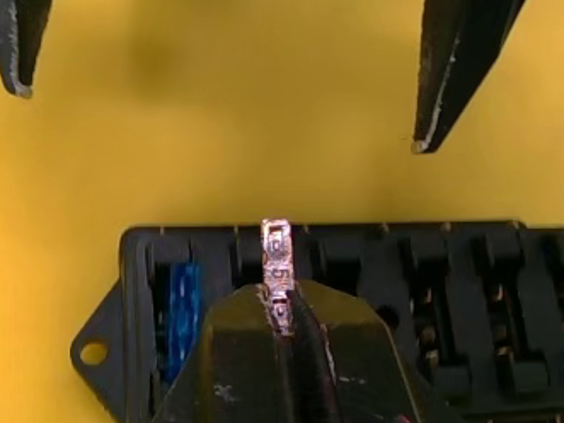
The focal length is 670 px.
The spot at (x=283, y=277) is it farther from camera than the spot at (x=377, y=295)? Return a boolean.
False
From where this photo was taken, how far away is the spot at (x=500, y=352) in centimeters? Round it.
About 14 centimetres
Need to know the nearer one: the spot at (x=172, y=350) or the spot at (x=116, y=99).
The spot at (x=172, y=350)
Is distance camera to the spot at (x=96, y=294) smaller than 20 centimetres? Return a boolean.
True
